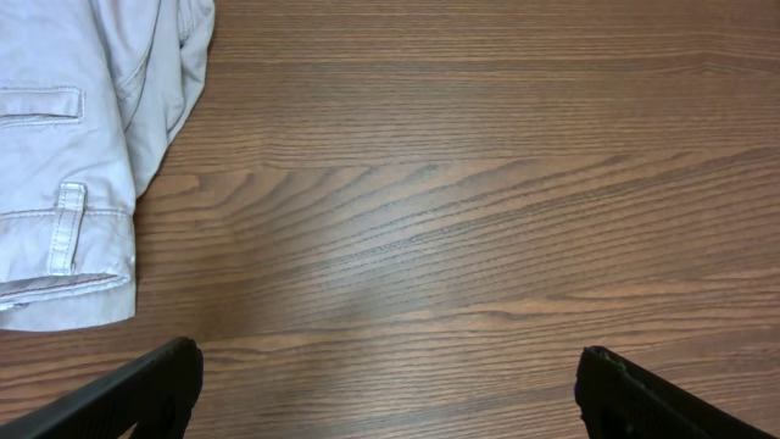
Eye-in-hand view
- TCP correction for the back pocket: left: 0.211 m, then up: 0.032 m
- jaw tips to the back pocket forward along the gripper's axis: 0.165 m
